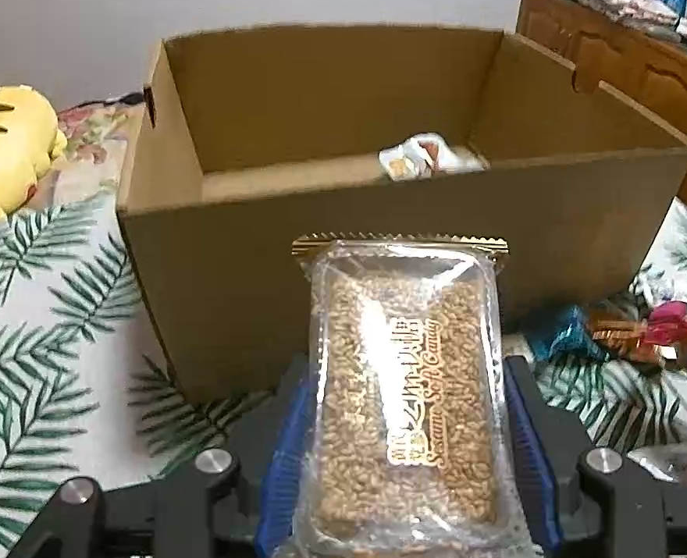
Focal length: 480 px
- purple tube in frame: no
- point-to-point distance point (628, 475)–the open cardboard box at (248, 272): 15.0 centimetres
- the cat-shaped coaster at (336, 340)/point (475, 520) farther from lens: not in the image
